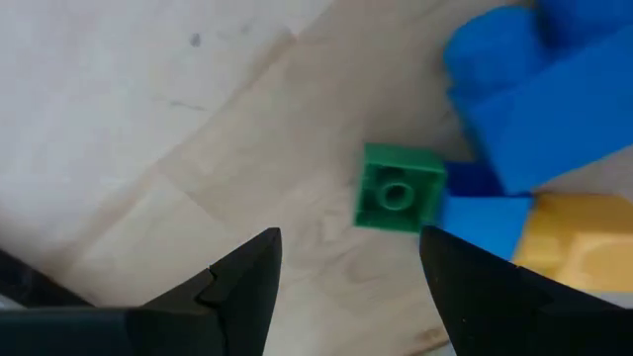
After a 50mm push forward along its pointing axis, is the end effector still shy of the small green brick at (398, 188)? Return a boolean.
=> False
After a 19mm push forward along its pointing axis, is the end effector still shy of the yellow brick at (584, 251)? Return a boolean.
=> False
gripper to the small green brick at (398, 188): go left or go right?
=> right
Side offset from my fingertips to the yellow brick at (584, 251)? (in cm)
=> right 9.1
